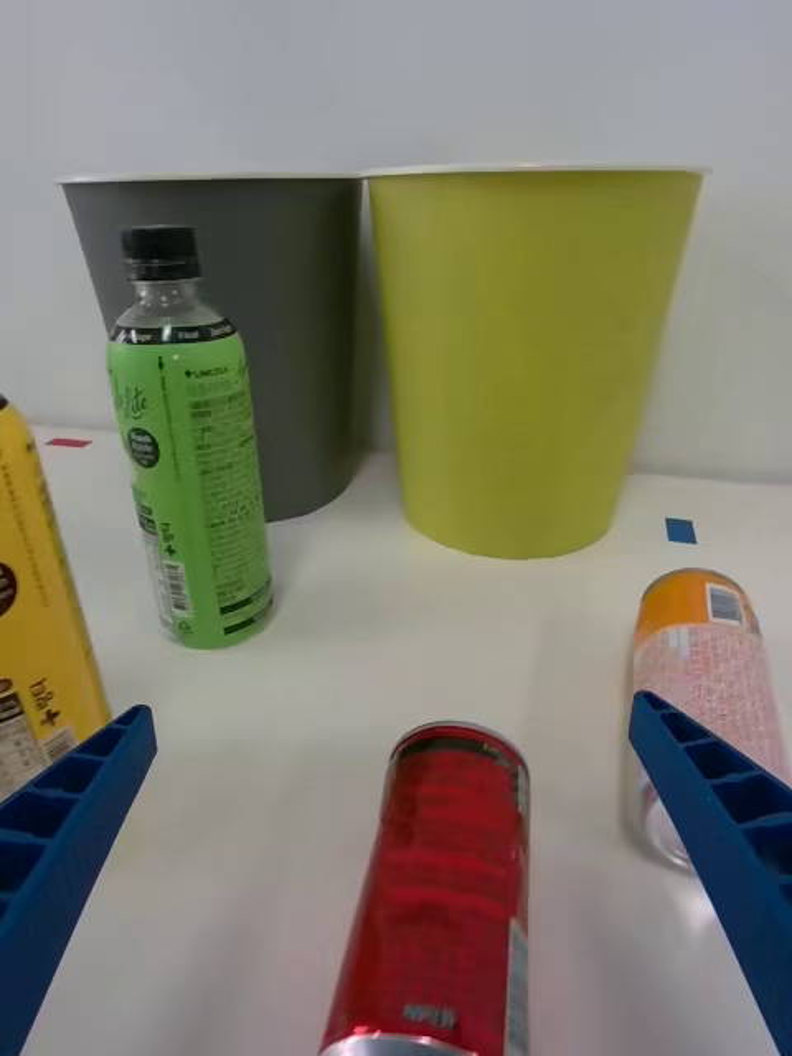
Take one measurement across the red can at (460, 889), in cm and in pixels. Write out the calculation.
Physical span ≈ 4.7 cm
Endpoints: (363, 889), (526, 890)
Apparent span = sqrt((526 - 363)^2 + (890 - 889)^2) = 163 px
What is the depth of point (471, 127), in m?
0.470
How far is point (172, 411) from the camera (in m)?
0.283
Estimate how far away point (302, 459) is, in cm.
46.9
